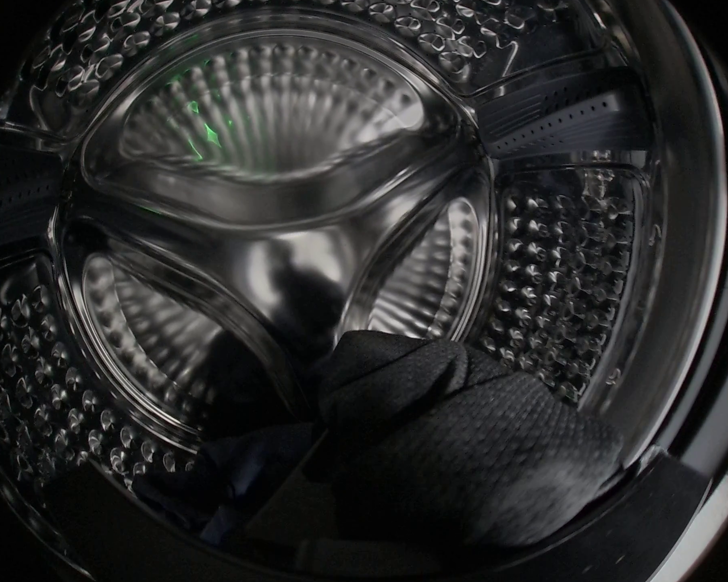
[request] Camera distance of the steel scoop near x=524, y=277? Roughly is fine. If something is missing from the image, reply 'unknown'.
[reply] unknown
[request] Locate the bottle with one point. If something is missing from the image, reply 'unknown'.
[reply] unknown
